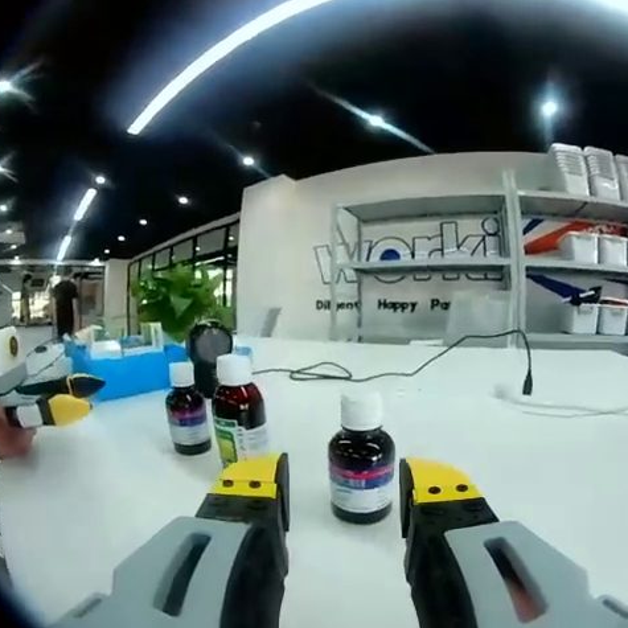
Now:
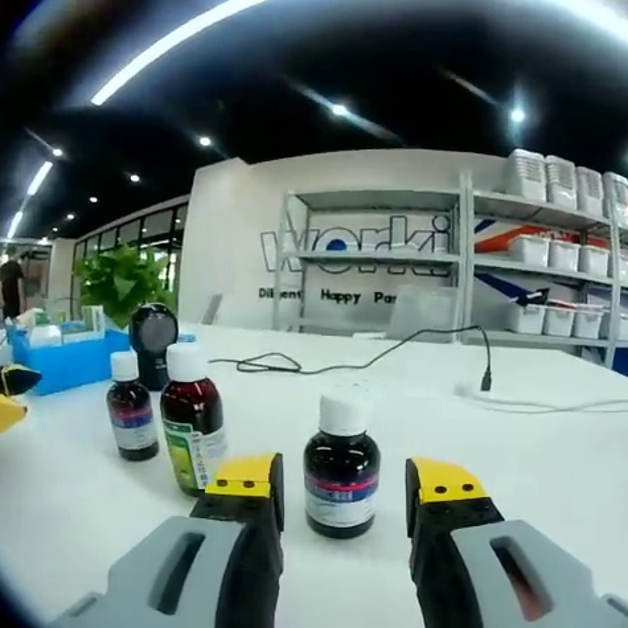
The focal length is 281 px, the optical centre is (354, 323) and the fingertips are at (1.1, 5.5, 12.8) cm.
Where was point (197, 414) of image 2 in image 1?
[242, 413]
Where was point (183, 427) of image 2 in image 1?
[229, 423]
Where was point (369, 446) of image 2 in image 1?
[385, 441]
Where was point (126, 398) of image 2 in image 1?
[182, 401]
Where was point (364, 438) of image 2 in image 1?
[380, 433]
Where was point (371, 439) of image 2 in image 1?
[387, 434]
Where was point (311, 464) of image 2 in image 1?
[334, 456]
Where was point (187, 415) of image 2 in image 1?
[233, 414]
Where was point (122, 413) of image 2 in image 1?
[178, 413]
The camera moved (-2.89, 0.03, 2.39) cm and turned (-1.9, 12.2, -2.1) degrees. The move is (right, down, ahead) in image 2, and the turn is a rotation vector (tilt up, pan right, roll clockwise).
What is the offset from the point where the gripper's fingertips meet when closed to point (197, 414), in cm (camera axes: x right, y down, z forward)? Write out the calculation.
In image 1: (242, 413)
Lens distortion: too large to triangulate
Depth ~ 15.7 cm
Right of the camera ~ -10.4 cm
Down from the camera ~ 6.0 cm
Offset = (right, down, depth) - fingertips = (-10.4, 6.0, 15.7) - (1.1, 5.5, 12.8) = (-11.5, 0.5, 2.9) cm
If I closed now, would that point be between the fingertips? no
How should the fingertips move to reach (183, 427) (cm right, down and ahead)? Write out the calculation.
In image 1: (229, 423)
Lens distortion: too large to triangulate
Depth ~ 15.1 cm
Right of the camera ~ -11.4 cm
Down from the camera ~ 6.9 cm
Offset = (right, down, depth) - fingertips = (-11.4, 6.9, 15.1) - (1.1, 5.5, 12.8) = (-12.5, 1.4, 2.3) cm
If I closed now, would that point be between the fingertips? no
